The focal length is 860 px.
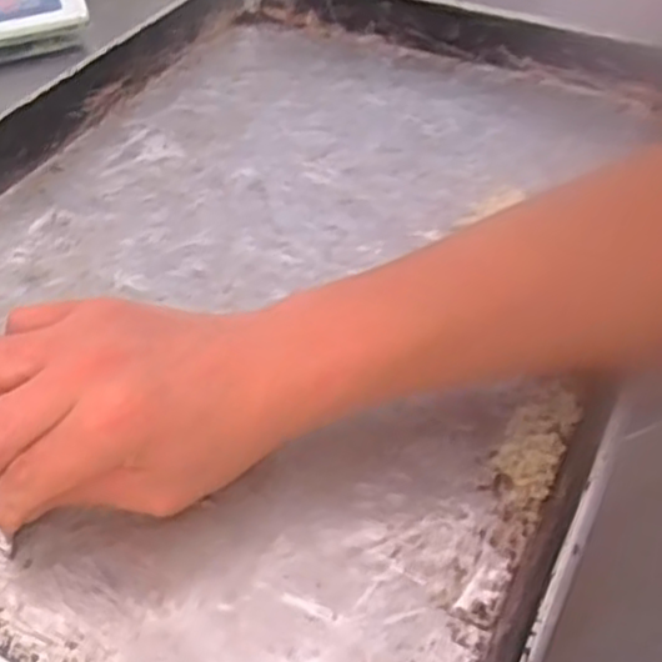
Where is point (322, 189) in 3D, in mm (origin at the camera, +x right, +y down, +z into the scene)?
(-7, -95, 583)

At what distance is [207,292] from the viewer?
49.4cm

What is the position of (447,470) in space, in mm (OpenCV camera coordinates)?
(54, 67, 426)

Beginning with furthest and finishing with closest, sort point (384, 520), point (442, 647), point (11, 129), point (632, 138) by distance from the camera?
1. point (632, 138)
2. point (11, 129)
3. point (384, 520)
4. point (442, 647)

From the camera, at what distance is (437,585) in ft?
1.230

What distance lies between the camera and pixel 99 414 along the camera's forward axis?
1.040 feet

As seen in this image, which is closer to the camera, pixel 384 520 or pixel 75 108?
pixel 384 520

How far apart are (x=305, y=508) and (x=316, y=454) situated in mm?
33

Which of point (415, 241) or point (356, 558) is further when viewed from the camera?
point (415, 241)

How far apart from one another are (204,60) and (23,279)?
29.9 cm

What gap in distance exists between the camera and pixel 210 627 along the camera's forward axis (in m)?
0.347

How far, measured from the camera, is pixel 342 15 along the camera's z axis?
2.443 ft

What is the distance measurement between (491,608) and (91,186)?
1.193 feet

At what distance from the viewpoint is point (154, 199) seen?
0.557 metres

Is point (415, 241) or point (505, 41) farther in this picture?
point (505, 41)

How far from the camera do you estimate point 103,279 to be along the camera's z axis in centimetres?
49.8

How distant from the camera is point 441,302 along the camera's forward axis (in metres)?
0.380

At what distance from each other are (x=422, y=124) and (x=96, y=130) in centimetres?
24.1

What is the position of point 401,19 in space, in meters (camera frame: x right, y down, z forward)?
(0.055, -0.256, 0.728)

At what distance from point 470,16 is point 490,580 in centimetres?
49.6

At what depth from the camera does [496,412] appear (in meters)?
0.453

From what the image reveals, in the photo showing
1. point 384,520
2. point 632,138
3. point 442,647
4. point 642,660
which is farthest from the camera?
point 642,660

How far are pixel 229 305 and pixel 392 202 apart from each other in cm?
15.2
